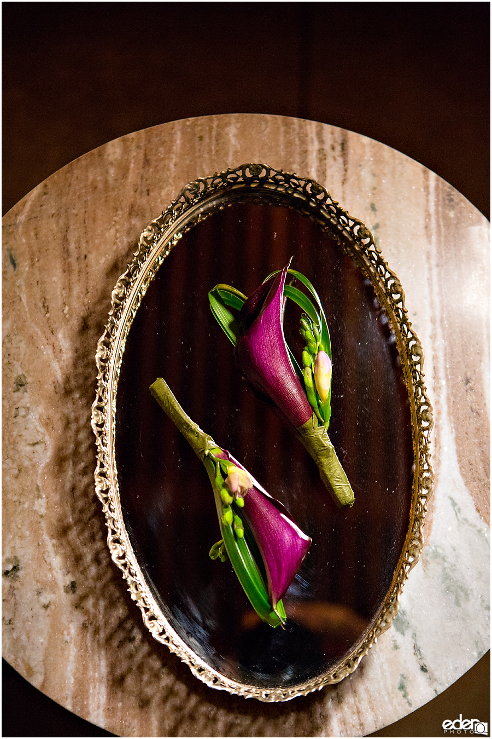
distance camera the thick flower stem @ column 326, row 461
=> It's 32.2 cm away.
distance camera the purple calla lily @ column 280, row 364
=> It's 32.2 cm away.
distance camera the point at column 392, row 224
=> It's 36.4 cm away.
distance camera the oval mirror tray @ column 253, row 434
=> It's 32.4 cm away.
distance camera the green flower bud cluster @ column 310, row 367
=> It's 32.6 cm away.
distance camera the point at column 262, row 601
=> It's 30.9 cm away.
